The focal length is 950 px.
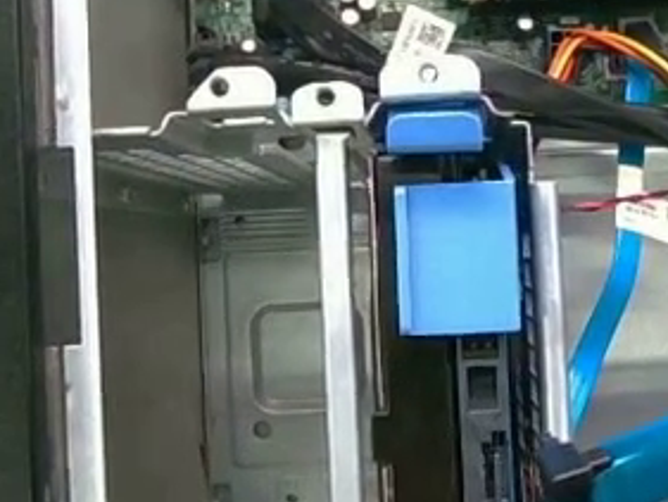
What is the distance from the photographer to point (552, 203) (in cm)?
17.0

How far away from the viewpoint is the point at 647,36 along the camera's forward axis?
0.257 meters

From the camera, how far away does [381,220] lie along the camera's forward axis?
16.5 centimetres

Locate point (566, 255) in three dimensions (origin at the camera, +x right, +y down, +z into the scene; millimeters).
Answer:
(78, 2, 311)

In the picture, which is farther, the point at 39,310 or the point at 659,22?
the point at 659,22

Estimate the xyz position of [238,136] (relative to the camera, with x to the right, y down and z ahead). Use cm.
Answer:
(-1.9, -2.3, 19.2)

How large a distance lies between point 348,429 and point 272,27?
0.143 meters

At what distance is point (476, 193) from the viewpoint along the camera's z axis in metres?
0.160

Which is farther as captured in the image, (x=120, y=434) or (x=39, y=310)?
(x=120, y=434)

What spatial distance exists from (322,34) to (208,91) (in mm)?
92

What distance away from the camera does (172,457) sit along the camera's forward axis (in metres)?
0.274

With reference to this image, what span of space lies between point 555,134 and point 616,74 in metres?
0.045

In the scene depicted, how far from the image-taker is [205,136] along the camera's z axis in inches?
7.41

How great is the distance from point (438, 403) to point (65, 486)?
0.205ft

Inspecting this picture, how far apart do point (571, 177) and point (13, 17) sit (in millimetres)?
201

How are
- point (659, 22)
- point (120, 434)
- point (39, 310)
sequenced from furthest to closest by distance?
1. point (659, 22)
2. point (120, 434)
3. point (39, 310)

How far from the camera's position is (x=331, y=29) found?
0.247 metres

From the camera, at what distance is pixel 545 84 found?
0.232m

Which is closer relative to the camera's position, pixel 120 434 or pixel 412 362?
pixel 412 362

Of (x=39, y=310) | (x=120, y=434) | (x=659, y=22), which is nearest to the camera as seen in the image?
(x=39, y=310)

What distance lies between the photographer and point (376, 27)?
30.3 cm

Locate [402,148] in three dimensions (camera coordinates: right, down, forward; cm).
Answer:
(1.2, -1.8, 16.1)

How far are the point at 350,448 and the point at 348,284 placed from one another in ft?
0.093
